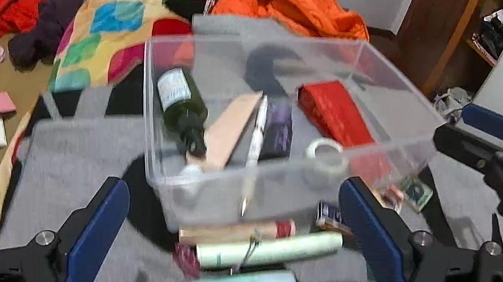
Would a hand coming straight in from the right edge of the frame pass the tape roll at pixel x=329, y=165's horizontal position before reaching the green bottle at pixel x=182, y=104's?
Yes
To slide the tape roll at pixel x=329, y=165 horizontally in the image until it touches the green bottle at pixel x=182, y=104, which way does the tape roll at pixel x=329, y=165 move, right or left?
Left
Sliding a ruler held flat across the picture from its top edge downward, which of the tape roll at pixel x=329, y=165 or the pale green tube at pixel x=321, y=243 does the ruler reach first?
The tape roll
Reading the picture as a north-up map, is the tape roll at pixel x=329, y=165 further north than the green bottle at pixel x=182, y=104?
No
